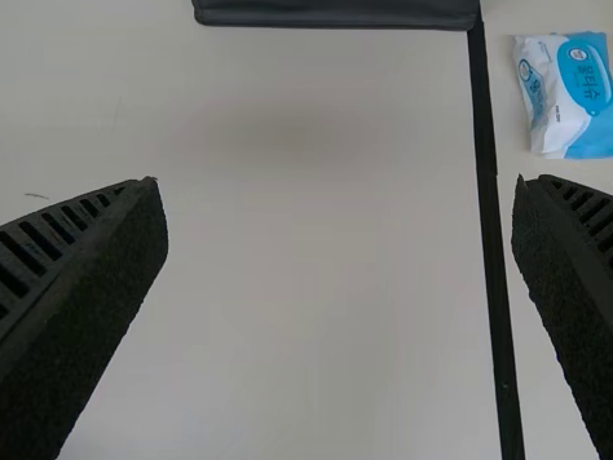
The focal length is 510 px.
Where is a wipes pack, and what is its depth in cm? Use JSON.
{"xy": [580, 120], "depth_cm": 43.7}
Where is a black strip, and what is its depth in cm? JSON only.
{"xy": [511, 437], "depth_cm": 38.1}
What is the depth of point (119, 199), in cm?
9.9
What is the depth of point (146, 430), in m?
0.38
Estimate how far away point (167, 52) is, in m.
0.53
